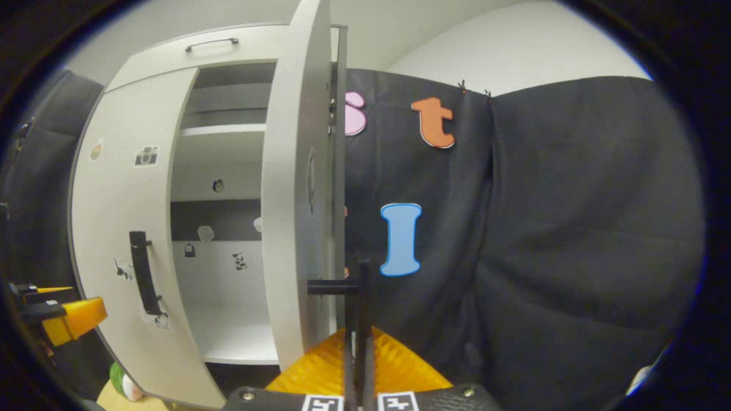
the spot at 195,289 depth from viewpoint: 45.8 cm
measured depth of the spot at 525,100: 74.3 cm
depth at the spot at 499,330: 72.6 cm
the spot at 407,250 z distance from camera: 85.5 cm
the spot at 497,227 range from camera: 84.3 cm
